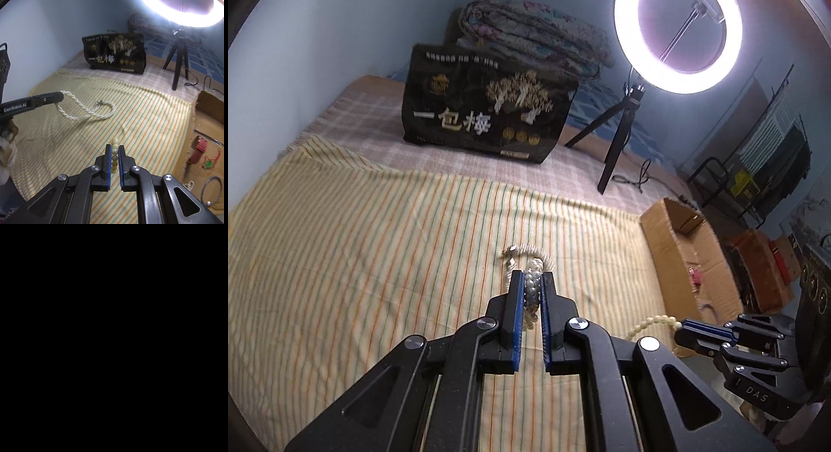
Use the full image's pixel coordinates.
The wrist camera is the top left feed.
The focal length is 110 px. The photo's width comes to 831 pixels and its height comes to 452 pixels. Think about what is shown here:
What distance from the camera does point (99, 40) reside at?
0.320 m

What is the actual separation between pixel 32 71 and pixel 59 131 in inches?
14.38

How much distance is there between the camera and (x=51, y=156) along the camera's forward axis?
0.216 metres

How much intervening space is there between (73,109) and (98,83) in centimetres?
12.1

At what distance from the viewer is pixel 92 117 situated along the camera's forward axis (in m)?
0.269

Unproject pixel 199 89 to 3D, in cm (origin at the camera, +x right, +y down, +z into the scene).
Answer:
(32.0, -8.9, 28.4)

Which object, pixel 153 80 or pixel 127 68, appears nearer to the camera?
pixel 153 80

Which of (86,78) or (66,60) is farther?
(66,60)

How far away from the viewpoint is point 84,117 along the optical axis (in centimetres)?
27.3

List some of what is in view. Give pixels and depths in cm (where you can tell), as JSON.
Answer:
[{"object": "necklace", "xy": [85, 109]}, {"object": "cream bead bracelet", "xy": [114, 155]}, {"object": "ring light tripod", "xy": [179, 57]}, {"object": "open cardboard box", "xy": [215, 120]}, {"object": "black printed bag", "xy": [114, 53], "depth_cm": 33.7}, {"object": "striped cloth", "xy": [129, 112], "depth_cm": 26.0}]

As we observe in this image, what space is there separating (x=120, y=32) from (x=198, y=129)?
1000 mm

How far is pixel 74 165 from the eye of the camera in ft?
0.652

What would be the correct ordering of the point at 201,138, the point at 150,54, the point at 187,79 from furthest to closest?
the point at 150,54 > the point at 187,79 > the point at 201,138

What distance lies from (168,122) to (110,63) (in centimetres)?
29.0

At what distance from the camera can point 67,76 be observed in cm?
41.6

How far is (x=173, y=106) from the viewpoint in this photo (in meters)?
0.251

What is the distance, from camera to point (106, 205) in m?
0.140

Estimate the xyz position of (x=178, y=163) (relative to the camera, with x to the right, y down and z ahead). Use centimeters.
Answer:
(12.9, 9.8, 15.8)
